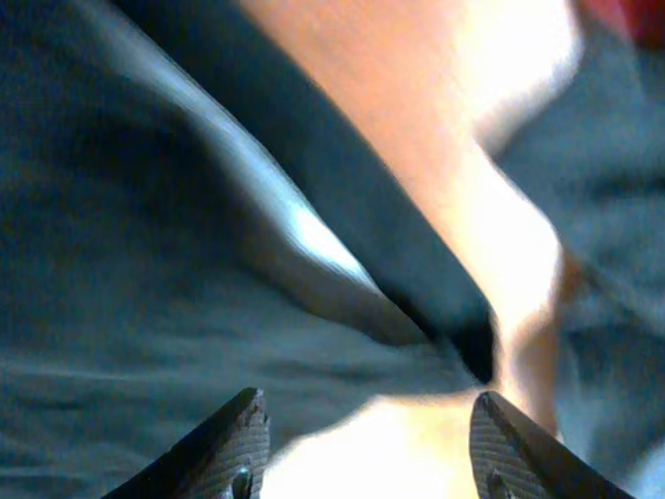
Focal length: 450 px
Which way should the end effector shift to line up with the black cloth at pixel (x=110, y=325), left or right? My answer: left.
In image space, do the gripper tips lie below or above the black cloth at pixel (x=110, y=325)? The gripper tips appear below the black cloth at pixel (x=110, y=325) in the picture.
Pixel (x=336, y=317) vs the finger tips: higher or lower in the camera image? In the camera image, pixel (x=336, y=317) appears higher than the finger tips.
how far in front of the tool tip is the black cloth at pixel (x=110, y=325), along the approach Estimated 5.7 cm.
